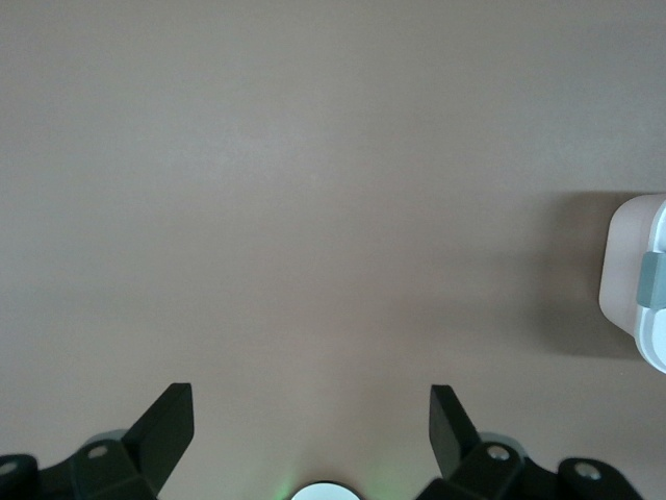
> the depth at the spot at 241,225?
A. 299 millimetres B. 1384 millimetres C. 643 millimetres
C
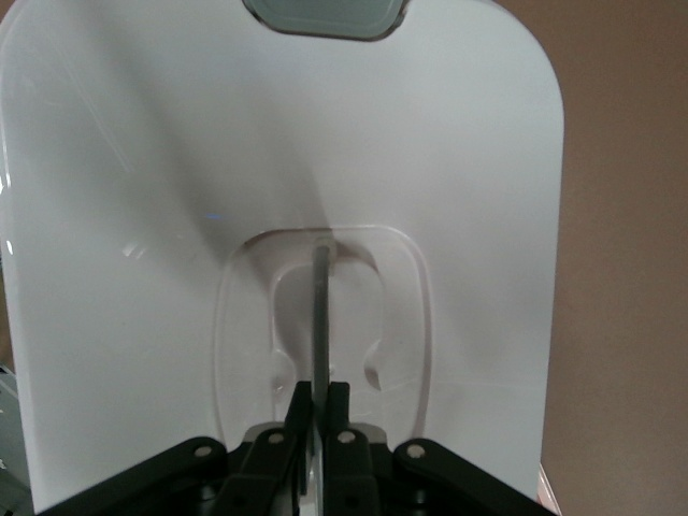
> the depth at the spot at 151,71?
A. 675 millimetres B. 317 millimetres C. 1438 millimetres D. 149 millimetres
D
